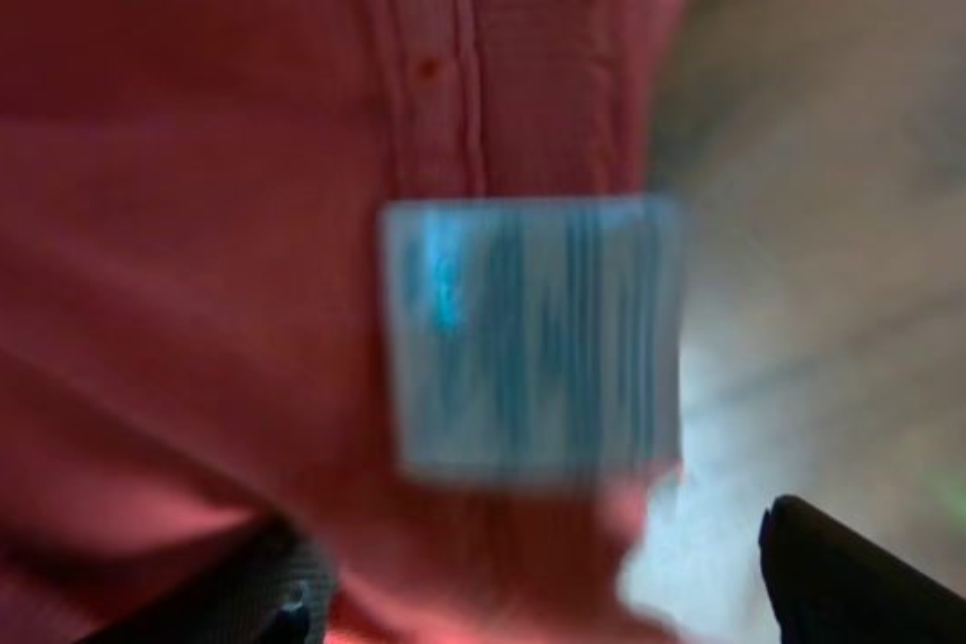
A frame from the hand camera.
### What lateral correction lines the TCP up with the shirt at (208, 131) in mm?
Left 56 millimeters

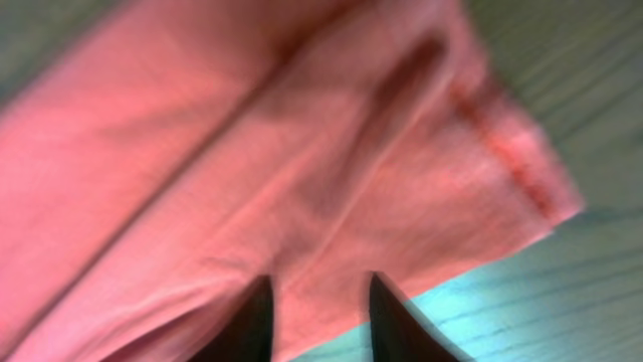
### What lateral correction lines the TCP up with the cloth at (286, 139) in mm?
Left 16 millimeters

